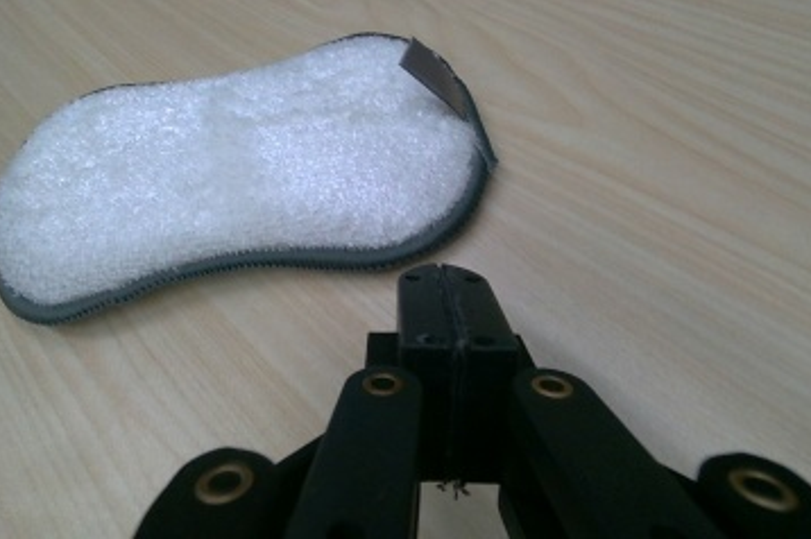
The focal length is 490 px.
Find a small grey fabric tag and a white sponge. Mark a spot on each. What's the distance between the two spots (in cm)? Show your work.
Small grey fabric tag: at (420, 62), depth: about 16.5 cm
White sponge: at (297, 161), depth: about 15.6 cm
Offset across the image: about 5.3 cm
Depth offset = 16.5 - 15.6 = 0.9 cm
Distance = sqrt(offset across the image^2 + depth offset^2) = sqrt(5.3^2 + 0.9^2) = 5.4 cm
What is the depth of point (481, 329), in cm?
7.9
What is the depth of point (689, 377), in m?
0.13
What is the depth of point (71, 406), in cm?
14.4
